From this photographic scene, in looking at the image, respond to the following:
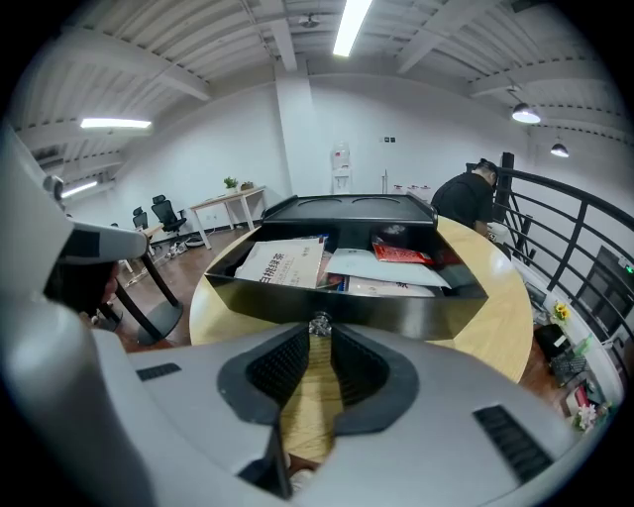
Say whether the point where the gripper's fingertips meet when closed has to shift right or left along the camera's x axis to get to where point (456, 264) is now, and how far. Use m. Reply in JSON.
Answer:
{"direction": "right", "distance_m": 0.130}

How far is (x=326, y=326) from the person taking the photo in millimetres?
88

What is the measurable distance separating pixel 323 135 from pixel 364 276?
279.9 centimetres

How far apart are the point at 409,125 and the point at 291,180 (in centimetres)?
233.6

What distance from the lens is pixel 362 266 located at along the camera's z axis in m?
0.143

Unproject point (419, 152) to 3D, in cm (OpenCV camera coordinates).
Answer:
(185.5, -179.2, 215.3)

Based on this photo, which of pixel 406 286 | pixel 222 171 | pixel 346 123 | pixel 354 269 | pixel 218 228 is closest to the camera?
pixel 406 286

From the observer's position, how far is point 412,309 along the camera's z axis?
0.251 feet

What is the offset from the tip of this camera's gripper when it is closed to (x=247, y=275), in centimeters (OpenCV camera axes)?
(-6.5, -2.8, 3.7)

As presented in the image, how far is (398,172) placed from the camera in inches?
93.20

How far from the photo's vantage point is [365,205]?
21.1cm

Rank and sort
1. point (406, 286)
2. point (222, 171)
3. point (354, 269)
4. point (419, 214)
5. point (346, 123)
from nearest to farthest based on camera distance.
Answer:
point (406, 286)
point (354, 269)
point (419, 214)
point (346, 123)
point (222, 171)

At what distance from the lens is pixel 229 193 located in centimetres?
224.6

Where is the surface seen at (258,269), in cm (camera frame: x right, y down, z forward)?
(-6.3, 2.0, 15.0)

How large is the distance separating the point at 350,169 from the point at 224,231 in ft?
9.074

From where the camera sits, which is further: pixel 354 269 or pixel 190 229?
pixel 190 229

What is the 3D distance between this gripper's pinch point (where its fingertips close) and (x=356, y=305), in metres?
0.043

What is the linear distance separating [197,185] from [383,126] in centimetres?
374.6

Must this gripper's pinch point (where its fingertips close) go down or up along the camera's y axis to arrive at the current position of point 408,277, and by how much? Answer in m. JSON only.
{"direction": "up", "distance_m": 0.028}

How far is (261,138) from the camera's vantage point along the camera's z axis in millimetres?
2155

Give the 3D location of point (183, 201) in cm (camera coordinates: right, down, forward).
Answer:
(-305.4, -112.5, 265.7)

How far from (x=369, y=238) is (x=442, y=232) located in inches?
8.51

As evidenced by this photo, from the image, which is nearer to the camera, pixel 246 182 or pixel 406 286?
pixel 406 286

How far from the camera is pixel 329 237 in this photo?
187mm

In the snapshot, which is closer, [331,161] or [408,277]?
[408,277]

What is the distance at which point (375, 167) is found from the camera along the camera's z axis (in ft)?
7.750

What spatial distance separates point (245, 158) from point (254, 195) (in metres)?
0.703
